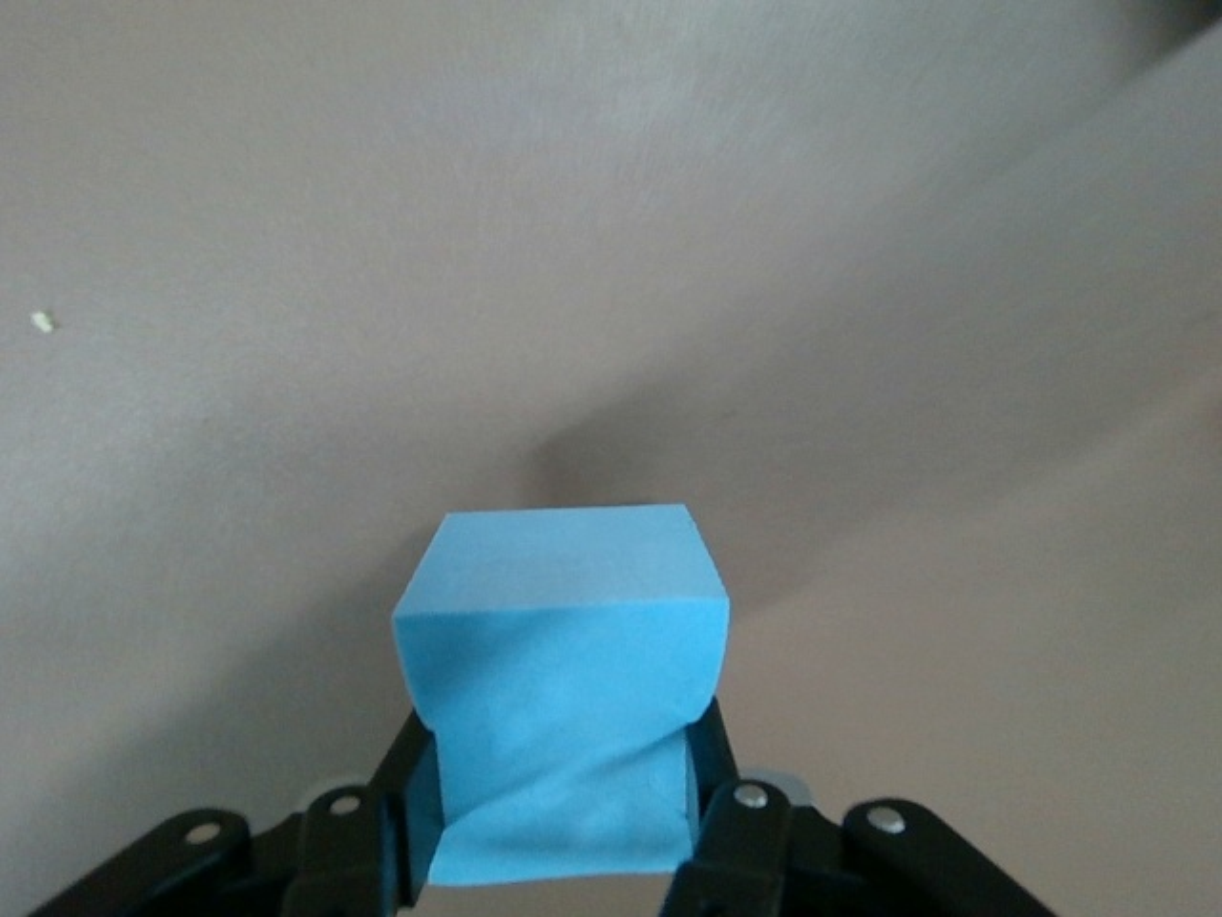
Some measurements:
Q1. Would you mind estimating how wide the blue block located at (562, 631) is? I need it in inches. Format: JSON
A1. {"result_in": 2.2}

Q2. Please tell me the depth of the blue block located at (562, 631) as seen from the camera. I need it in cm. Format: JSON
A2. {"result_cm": 13.6}

